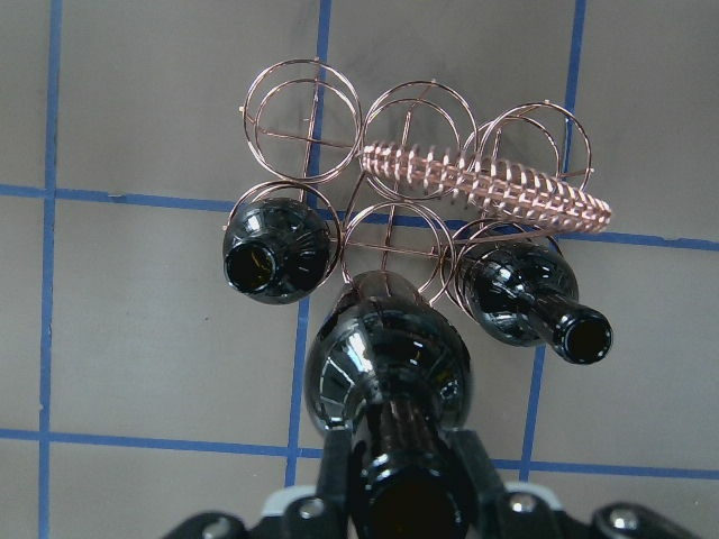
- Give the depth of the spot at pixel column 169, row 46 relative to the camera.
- The camera is separated from the spot at pixel column 169, row 46 by 47.2 cm.
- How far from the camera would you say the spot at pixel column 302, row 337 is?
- The depth of the spot at pixel column 302, row 337 is 50.7 cm.
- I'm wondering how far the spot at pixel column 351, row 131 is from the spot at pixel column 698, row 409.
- distance from the spot at pixel column 698, row 409 to the spot at pixel column 351, row 131 is roughly 45.1 cm
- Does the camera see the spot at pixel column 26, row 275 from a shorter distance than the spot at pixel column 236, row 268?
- no
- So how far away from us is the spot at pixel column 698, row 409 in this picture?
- The distance from the camera to the spot at pixel column 698, row 409 comes out to 53.1 cm.
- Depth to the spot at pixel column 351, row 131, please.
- Relative to the camera, the spot at pixel column 351, row 131 sits at a depth of 48.8 cm.
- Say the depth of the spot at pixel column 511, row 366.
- The estimated depth of the spot at pixel column 511, row 366 from the camera is 51.8 cm.
